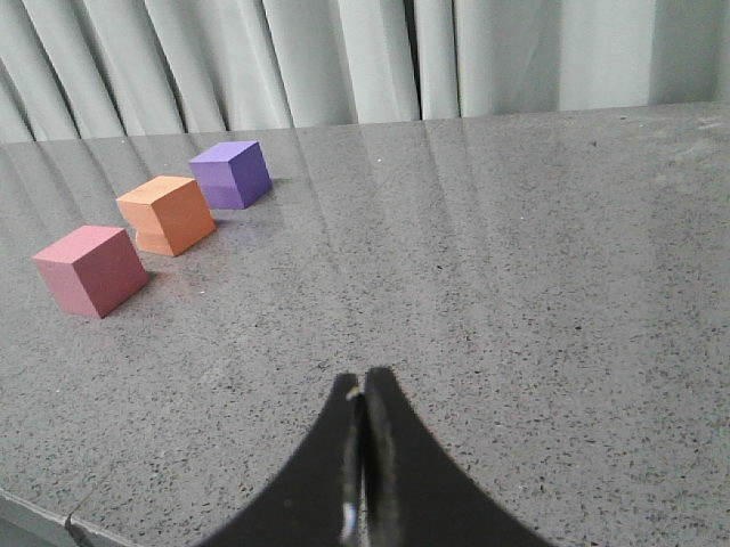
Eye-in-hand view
From where the picture was taken, the purple cube at (232, 174) is about 62.5 centimeters away.
Relative to the camera, the pink-red cube at (92, 269) sits at a depth of 48.6 centimeters.
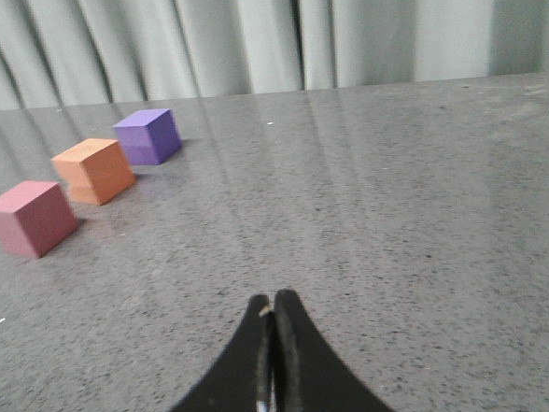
From where the picture was taken, the point at (464, 278) is about 33.6 centimeters away.
Relative to the camera, the pink-red at (30, 217) sits at a depth of 47.5 centimeters.
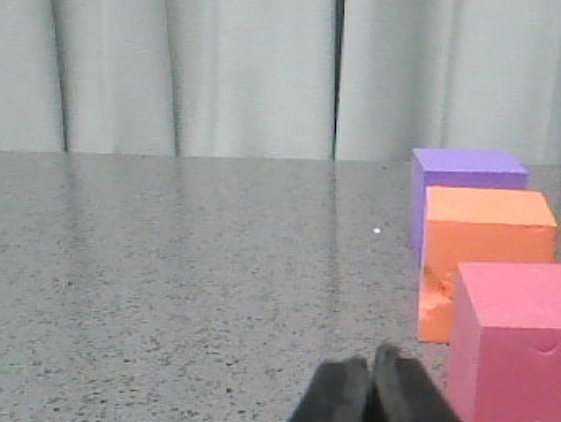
From where the picture was taken, the point at (193, 384) is about 33.5 centimeters away.
Relative to the camera, the point at (438, 327) sits at a depth of 36.2 centimeters.
